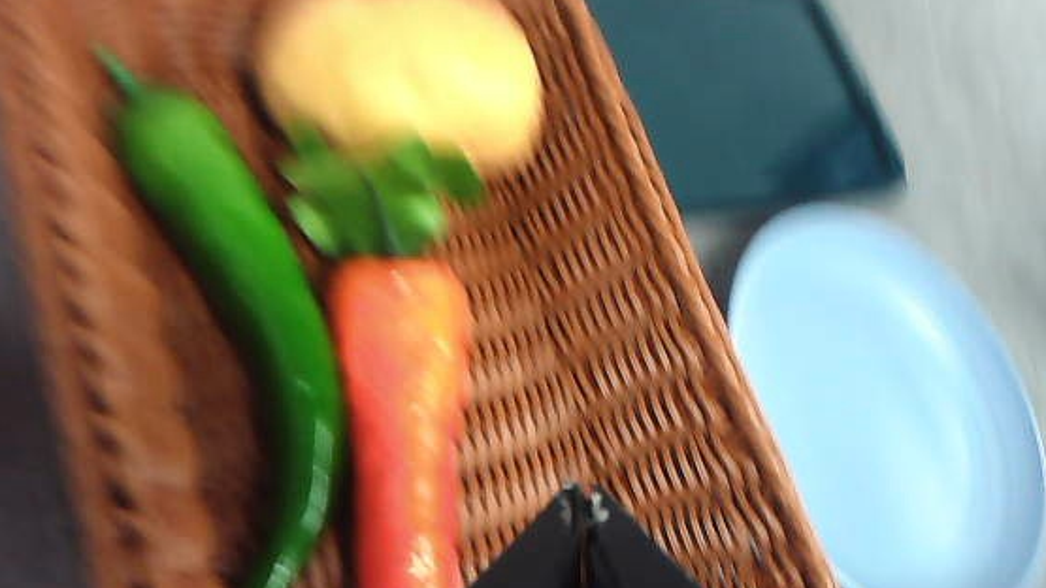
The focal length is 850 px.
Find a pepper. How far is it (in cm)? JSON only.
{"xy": [251, 323], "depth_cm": 24.1}
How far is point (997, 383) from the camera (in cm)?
45.9
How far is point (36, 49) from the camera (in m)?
0.213
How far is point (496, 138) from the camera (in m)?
0.291
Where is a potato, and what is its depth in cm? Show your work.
Location: (404, 63)
Endpoints: (260, 34), (539, 81)
Size in pixels = sqrt((539 - 260)^2 + (81 - 34)^2) = 283 px
Real size ≈ 9.0 cm
Depth = focal length * real size / size in pixels = 850 * 9.0 / 283 = 27.0 cm
